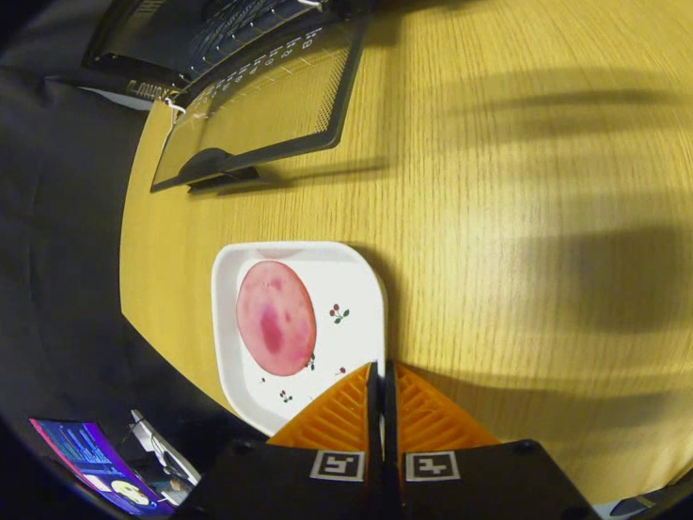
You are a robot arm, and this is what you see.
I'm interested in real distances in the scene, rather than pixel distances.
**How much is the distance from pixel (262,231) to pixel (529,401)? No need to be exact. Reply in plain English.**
Somewhere around 204 mm.

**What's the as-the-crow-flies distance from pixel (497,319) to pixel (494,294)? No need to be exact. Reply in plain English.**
Around 13 mm.

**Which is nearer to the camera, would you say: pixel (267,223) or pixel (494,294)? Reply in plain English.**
Pixel (494,294) is closest.

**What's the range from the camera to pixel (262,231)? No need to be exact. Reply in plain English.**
I'd say 216 mm.

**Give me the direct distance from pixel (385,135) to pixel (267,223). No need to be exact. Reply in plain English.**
Around 108 mm, point to point.

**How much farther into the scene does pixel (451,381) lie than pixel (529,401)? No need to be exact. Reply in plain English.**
Pixel (451,381) is farther by 24 mm.

